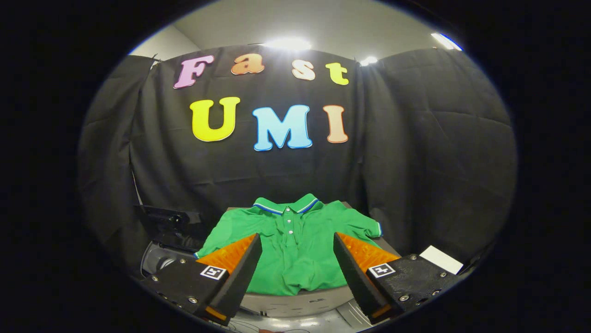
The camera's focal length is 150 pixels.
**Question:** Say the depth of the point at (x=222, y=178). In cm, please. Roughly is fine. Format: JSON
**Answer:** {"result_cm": 82}

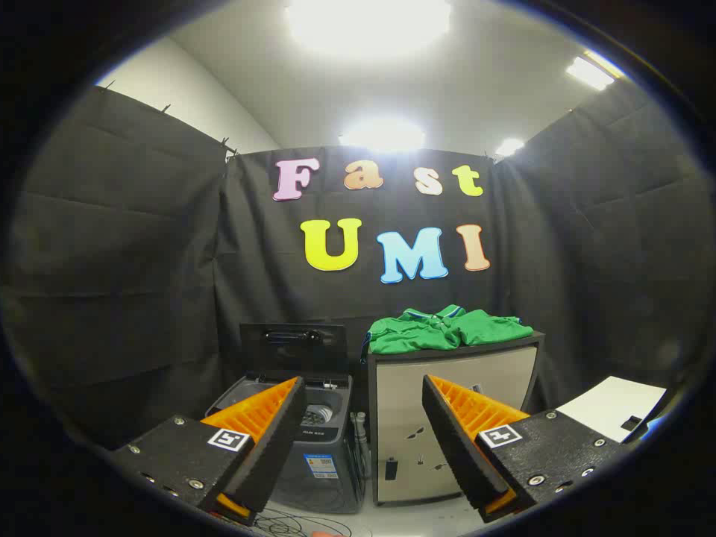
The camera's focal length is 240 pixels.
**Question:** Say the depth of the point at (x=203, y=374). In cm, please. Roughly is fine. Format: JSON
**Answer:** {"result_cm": 85}

